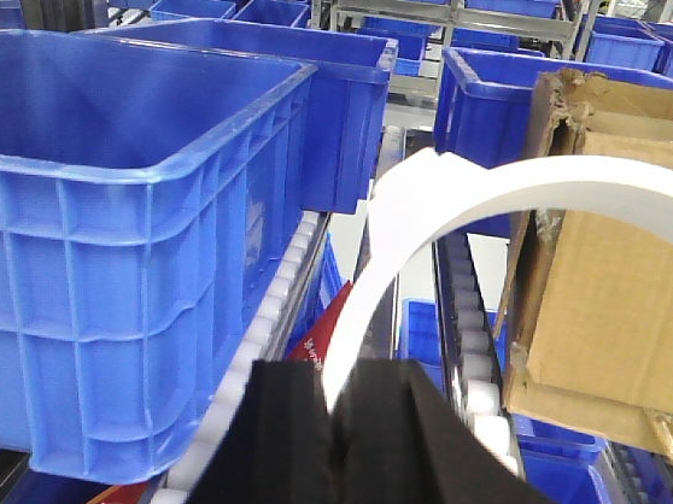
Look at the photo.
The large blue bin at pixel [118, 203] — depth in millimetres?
236 millimeters.
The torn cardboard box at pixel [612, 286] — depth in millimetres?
345 millimeters.
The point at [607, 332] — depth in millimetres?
354 millimeters.
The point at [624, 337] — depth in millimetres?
353 millimeters.
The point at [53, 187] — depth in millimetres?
232 millimeters.
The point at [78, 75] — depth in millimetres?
624 millimeters.
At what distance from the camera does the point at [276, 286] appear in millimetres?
520 millimeters.
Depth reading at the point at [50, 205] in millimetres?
237 millimeters.
